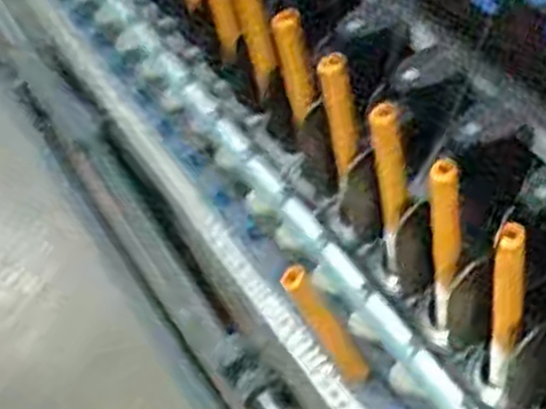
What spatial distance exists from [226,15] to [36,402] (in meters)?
1.075

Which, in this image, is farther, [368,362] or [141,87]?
[141,87]

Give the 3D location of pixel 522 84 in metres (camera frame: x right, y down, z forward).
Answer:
(0.167, -0.081, 0.574)

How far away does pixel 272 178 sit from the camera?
88.3 cm

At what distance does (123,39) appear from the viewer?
1.104 m

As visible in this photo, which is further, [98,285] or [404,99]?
[98,285]

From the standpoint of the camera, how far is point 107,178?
1.623m

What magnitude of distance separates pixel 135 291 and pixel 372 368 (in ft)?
2.985

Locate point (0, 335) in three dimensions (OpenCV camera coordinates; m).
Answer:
(-0.504, 0.245, 1.739)

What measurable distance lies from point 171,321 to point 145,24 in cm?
71.0

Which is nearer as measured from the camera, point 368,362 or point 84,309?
point 368,362

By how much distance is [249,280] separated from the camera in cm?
112.6

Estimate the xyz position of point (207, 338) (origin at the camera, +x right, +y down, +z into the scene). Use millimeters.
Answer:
(-109, 228, 1530)

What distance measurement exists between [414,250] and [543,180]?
0.191m

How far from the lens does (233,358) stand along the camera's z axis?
4.904 ft

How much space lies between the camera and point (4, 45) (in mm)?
1878

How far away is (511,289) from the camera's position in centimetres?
57.8

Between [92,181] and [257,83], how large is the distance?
2.847ft

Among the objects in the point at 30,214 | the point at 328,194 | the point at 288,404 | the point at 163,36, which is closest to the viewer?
the point at 328,194

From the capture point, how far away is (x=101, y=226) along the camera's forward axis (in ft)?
5.598

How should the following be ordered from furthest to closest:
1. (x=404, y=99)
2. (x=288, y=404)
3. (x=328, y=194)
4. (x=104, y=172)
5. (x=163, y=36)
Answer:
(x=104, y=172) → (x=288, y=404) → (x=163, y=36) → (x=328, y=194) → (x=404, y=99)

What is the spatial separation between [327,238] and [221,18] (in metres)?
0.230

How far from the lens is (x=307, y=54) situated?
71.2cm
